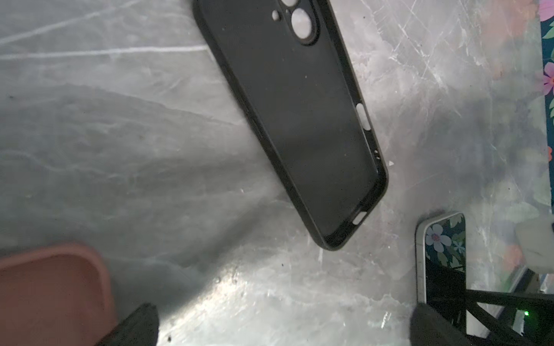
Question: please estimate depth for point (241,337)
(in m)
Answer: 0.134 metres.

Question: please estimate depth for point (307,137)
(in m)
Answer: 0.154 metres.

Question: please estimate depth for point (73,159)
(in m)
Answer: 0.097 metres.

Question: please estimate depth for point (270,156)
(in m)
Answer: 0.140 metres.

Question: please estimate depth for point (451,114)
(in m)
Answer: 0.250 metres.

